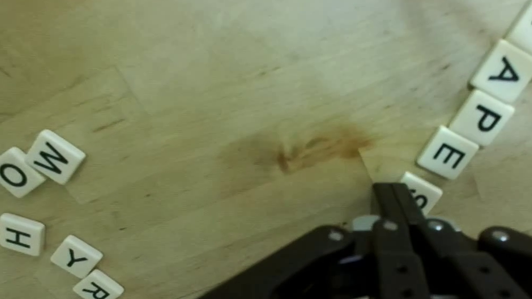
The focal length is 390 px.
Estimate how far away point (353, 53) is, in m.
0.148
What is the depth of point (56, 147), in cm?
16.5
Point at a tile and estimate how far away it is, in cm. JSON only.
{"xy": [507, 69], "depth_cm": 14.7}
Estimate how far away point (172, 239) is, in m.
0.191
